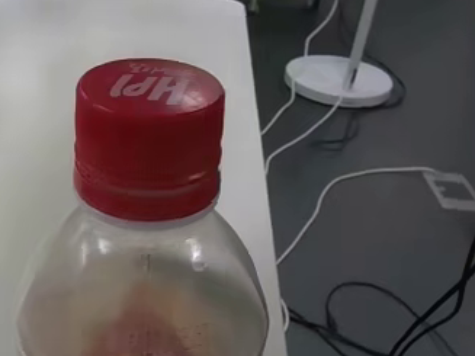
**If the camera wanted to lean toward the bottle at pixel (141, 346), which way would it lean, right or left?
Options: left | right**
left

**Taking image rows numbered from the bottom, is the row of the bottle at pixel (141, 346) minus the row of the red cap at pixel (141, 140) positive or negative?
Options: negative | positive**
negative

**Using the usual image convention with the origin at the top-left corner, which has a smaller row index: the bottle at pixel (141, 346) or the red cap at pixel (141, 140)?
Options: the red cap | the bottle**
the red cap

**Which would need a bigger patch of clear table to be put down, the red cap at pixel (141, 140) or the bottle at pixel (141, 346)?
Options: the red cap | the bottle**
the bottle

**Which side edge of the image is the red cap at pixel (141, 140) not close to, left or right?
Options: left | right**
right

